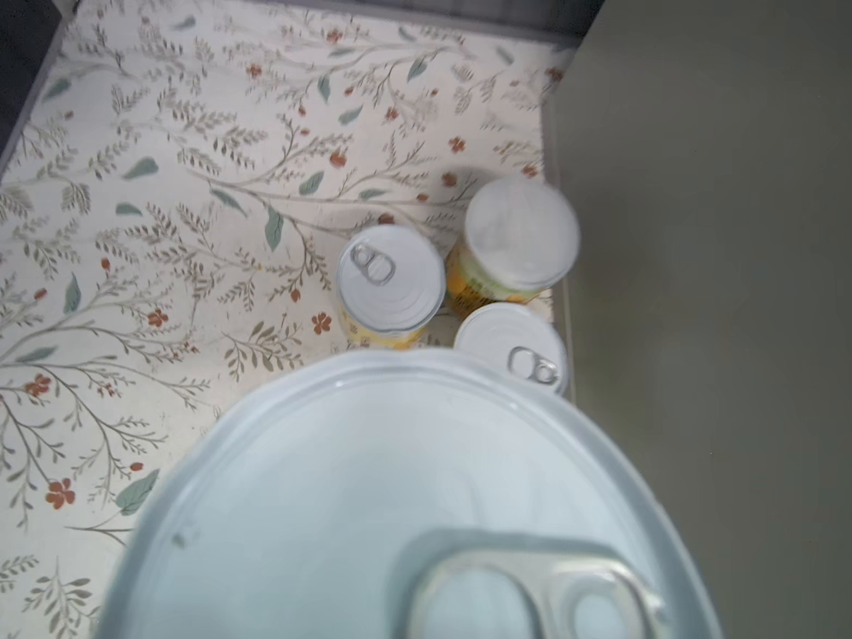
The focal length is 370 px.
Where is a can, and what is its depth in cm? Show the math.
Position in the image: (389, 266)
Endpoints: (337, 287), (444, 287)
Apparent size = 444 - 337 = 107 px
Physical size ~ 7.2 cm
Distance from the camera = focal length * physical size / apparent size = 370 * 7.2 / 107 = 24.9 cm
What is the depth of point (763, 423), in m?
0.16
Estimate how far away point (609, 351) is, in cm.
25.3
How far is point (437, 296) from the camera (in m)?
0.25
